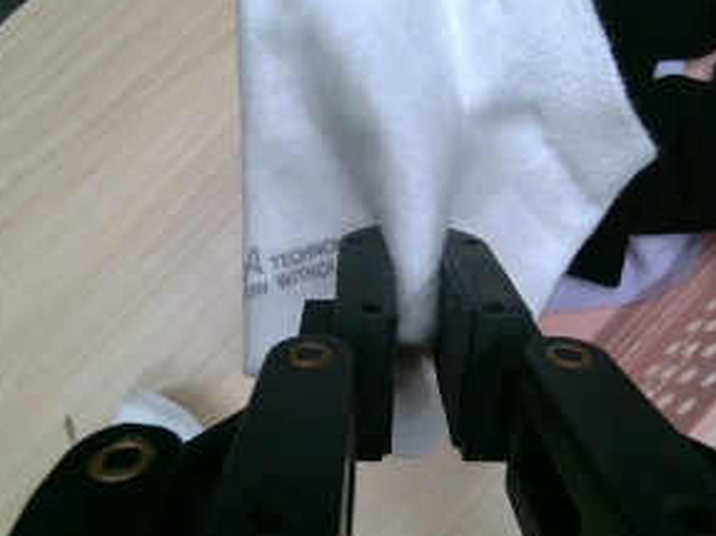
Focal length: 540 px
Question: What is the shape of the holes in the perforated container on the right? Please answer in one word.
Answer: Oval

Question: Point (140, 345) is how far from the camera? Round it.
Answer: 31 centimetres

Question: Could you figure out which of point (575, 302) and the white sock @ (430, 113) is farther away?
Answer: Point (575, 302)

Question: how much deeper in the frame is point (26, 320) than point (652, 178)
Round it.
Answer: 4 centimetres

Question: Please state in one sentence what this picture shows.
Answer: The picture shows a black gripper grasping white printed fabric over a light wooden surface, next to a pink container and dark cloth.

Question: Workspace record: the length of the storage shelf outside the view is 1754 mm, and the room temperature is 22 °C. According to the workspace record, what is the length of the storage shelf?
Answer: 1754 mm

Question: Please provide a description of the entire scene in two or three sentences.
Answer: A black two-jawed gripper pinches a piece of white fabric with grey printed lettering and a knitted section above a light wood-grain surface. To the right, black and lavender items lie by a pink perforated container, and a small white rounded object is partly visible at the lower left.

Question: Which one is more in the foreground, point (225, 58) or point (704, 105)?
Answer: Point (704, 105)

